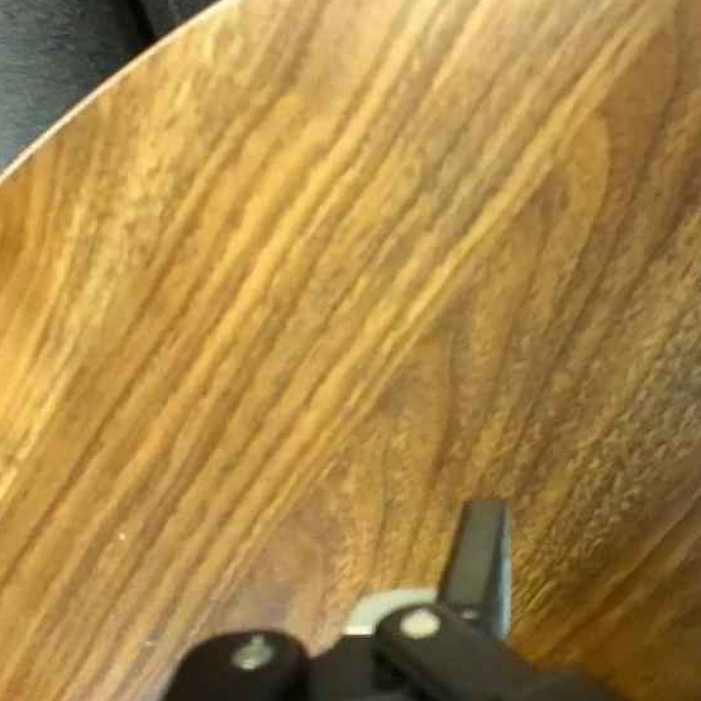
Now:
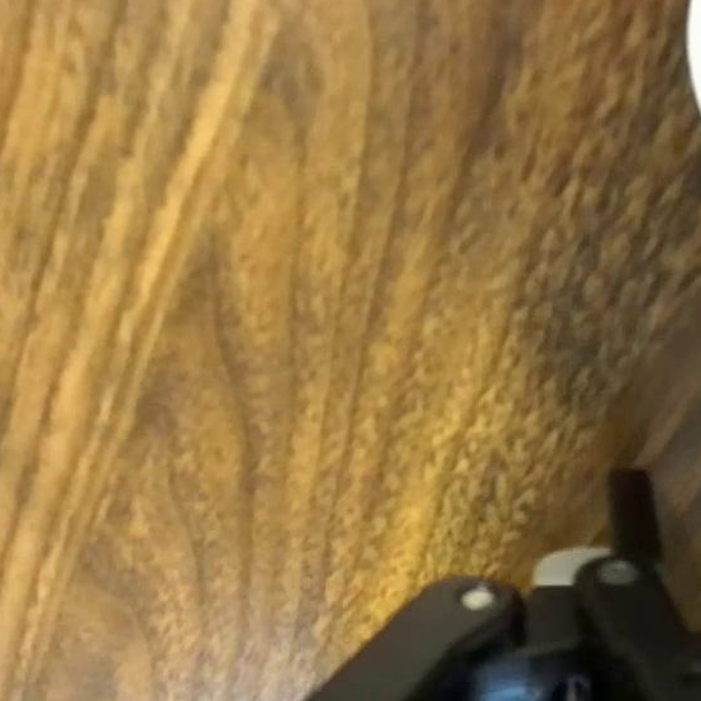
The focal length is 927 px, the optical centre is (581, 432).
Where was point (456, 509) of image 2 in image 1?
[582, 495]
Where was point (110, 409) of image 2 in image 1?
[357, 397]
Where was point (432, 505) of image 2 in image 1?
[565, 490]
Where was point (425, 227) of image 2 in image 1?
[610, 300]
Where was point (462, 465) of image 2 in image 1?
[594, 463]
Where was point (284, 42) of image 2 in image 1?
[551, 177]
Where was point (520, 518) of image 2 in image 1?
[625, 506]
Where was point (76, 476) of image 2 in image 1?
[316, 443]
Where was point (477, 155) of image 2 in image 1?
[655, 259]
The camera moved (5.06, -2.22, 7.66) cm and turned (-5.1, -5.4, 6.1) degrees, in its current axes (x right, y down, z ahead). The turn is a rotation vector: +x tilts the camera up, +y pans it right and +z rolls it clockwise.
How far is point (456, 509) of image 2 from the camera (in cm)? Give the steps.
In image 1: (582, 495)
Lens distortion: small
With the camera's turn undone = (582, 495) rotated by (5.1, 5.4, -6.1) degrees = (672, 407)
Parallax in x = 672 - 456 = 216 px
Pixels from centre = 672 - 581 = 91 px
Depth = (focal length * move right - pixels from centre * move ahead) / parallax = (927 * 5.06 - 91 * 7.66) / 216 = (4690.62 - 697.06) / 216 = 3993.56 / 216 = 18.5 cm
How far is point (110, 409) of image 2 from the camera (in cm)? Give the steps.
In image 1: (357, 397)
Lens distortion: small
With the camera's turn undone = (357, 397) rotated by (5.1, 5.4, -6.1) degrees = (440, 335)
Parallax in x = 440 - 110 = 330 px
Pixels from centre = 440 - 581 = -141 px
Depth = (focal length * move right - pixels from centre * move ahead) / parallax = (927 * 5.06 - (-141) * 7.66) / 330 = (4690.62 - (-1080.06)) / 330 = 5770.68 / 330 = 17.5 cm
